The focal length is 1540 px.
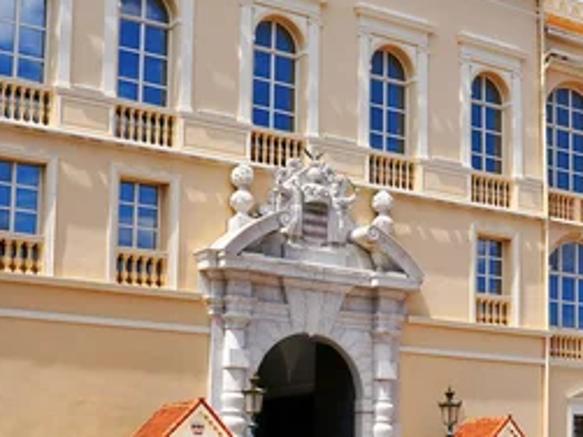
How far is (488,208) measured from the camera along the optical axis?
92.9 ft

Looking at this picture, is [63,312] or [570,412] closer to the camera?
[63,312]

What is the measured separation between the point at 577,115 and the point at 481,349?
19.5 feet

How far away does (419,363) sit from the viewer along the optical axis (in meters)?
26.9

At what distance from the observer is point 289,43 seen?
26596mm

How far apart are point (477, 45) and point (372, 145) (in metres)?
3.22

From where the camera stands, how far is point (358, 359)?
25963 mm

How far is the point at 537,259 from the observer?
29.2 meters

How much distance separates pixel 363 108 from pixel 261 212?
10.6ft

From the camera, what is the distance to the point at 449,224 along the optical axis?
91.0ft

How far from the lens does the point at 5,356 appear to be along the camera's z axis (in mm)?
22208

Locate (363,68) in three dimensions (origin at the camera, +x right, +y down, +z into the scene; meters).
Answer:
(1.27, -2.64, 27.05)

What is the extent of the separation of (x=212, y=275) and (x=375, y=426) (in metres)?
4.00

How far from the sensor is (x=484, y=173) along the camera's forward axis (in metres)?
28.6

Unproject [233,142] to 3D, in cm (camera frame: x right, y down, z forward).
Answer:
(-96, -124, 2523)

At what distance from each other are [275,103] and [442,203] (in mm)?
3714

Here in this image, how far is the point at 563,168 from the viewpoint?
30.5 meters

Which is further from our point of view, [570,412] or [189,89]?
[570,412]

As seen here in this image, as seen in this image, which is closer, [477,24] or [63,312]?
[63,312]

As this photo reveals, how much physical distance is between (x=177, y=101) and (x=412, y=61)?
17.0 ft

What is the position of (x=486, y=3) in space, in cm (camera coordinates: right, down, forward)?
(372, -409, 2919)
